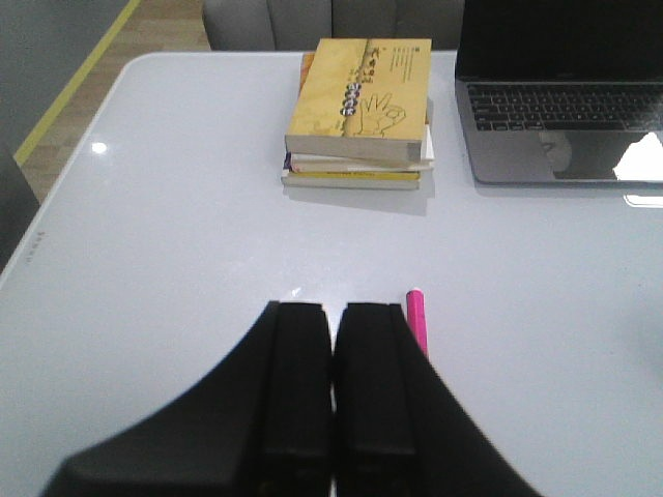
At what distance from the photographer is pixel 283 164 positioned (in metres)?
0.598

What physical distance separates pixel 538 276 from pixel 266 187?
0.974 feet

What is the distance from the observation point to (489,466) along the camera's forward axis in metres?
0.069

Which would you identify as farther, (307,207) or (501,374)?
(307,207)

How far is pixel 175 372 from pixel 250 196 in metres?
0.211

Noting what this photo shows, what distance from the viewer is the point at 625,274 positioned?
47.9 centimetres

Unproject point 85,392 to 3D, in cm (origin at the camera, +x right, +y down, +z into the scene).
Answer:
(-19.9, 13.5, 41.2)

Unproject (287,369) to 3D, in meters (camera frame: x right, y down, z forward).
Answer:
(-0.008, 0.026, 0.091)

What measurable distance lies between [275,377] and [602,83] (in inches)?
28.65

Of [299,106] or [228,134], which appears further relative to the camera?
[228,134]

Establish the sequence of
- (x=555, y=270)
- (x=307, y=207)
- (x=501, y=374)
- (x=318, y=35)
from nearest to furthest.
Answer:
(x=501, y=374)
(x=555, y=270)
(x=307, y=207)
(x=318, y=35)

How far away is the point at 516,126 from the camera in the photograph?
620mm

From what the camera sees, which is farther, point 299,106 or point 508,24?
point 508,24

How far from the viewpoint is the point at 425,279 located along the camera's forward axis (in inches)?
18.94

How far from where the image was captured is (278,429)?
7.6 cm

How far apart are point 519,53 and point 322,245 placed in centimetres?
39.0

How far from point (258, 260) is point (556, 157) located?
0.354m

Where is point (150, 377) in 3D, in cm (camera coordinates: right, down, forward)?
(-14.9, 12.5, 42.0)

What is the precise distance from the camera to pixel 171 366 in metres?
0.427

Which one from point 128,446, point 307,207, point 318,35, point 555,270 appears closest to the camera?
point 128,446

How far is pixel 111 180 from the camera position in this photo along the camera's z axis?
58.1cm

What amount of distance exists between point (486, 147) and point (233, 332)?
35.8 centimetres

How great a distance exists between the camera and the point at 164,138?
63.4 centimetres
